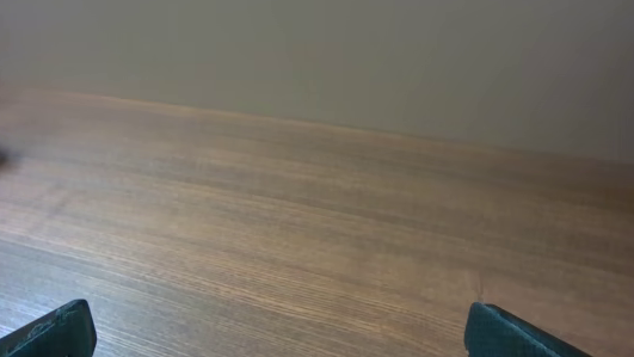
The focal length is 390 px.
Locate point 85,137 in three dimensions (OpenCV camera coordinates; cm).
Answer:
(-34.9, -6.1, 55.7)

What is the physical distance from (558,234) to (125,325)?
1.395 ft

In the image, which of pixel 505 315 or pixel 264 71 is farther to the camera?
pixel 264 71

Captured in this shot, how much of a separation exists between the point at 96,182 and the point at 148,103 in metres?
0.27

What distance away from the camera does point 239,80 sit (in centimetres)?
63.2

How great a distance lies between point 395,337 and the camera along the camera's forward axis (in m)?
0.30

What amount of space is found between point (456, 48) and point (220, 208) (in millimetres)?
379

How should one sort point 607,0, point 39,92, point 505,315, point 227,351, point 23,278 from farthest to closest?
point 39,92
point 607,0
point 23,278
point 227,351
point 505,315

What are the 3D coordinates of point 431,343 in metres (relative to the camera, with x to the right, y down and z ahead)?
(0.086, 0.125, 0.298)

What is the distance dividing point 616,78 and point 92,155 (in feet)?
2.28

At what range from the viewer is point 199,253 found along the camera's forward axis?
14.36 inches

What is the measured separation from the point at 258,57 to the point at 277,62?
32 mm

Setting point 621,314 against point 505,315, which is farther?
point 621,314

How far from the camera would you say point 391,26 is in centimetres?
54.0

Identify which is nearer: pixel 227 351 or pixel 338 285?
pixel 227 351

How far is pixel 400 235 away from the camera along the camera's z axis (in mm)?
406

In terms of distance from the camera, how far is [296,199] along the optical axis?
449 millimetres

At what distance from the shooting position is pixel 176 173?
1.587ft

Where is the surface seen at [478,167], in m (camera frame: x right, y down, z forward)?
(0.215, -0.014, 0.537)

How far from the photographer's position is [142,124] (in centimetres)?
60.7

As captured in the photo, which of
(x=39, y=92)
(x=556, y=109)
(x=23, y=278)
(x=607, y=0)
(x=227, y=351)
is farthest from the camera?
(x=39, y=92)

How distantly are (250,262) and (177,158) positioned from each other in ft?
0.76

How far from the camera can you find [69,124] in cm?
59.5
